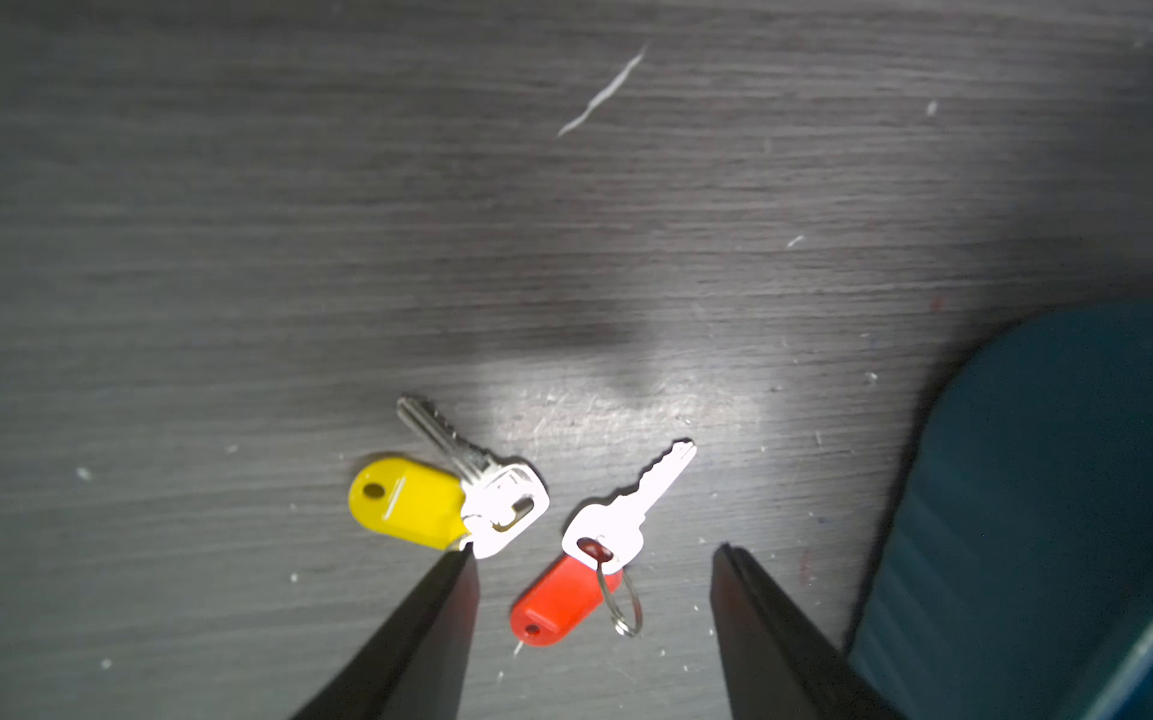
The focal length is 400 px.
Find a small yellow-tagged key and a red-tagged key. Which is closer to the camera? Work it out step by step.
Small yellow-tagged key: at (406, 498), depth ~ 11.7 cm
Red-tagged key: at (562, 598), depth ~ 14.2 cm
Depths: 11.7 < 14.2
Answer: small yellow-tagged key
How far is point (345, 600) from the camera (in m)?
0.13
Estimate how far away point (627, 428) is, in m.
0.12
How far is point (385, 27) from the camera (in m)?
0.08
